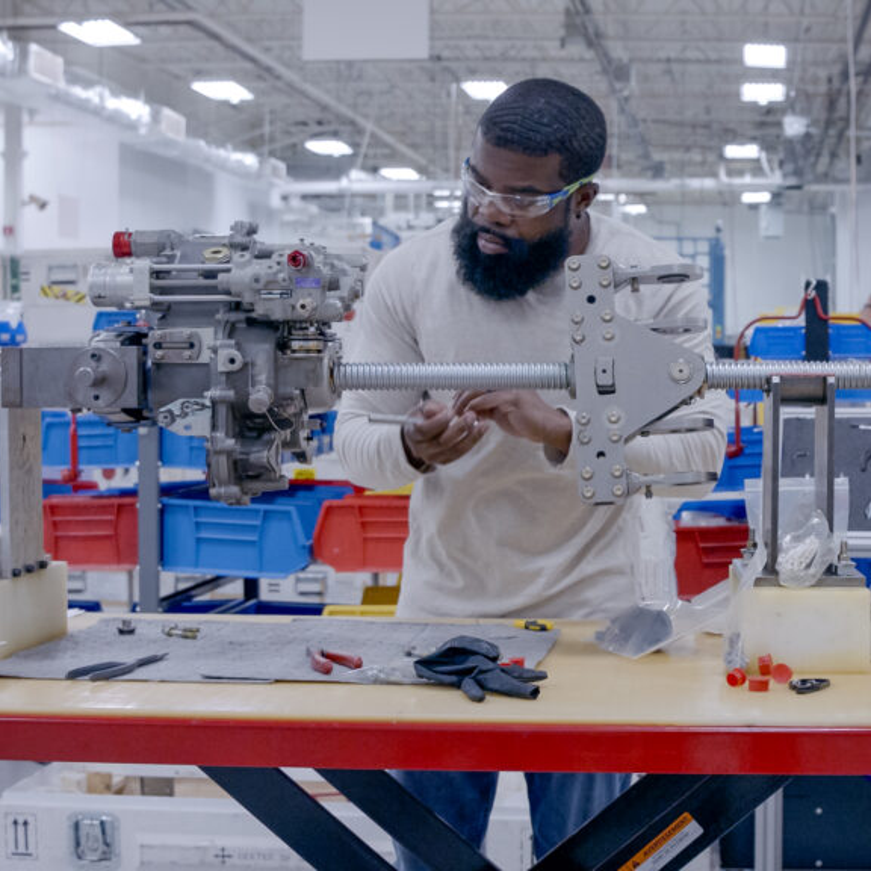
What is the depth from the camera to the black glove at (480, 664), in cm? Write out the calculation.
Opposite edges: (427, 653), (537, 697)
True span parallel to the image plane ~ 12.8 cm
Span in pixels = sqrt((537 - 427)**2 + (697 - 653)**2) = 118 px
Focal length ~ 1180 px
Depth = focal length * true span / span in pixels = 1180 * 12.8 / 118 = 128.0 cm
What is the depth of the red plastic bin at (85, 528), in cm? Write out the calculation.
Opposite edges: (44, 532), (138, 532)
True span parallel to the image plane ~ 27.4 cm
Span in pixels = 138 - 44 = 94 px
Depth = focal length * true span / span in pixels = 1180 * 27.4 / 94 = 344.0 cm
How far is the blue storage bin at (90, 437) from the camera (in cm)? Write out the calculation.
Opposite edges: (42, 439), (137, 441)
True span parallel to the image plane ~ 29.4 cm
Span in pixels = sqrt((137 - 42)**2 + (441 - 439)**2) = 95 px
Depth = focal length * true span / span in pixels = 1180 * 29.4 / 95 = 365.2 cm
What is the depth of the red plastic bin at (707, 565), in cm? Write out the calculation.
Opposite edges: (686, 525), (686, 599)
True span parallel to the image plane ~ 18.6 cm
Span in pixels = 599 - 525 = 74 px
Depth = focal length * true span / span in pixels = 1180 * 18.6 / 74 = 296.6 cm
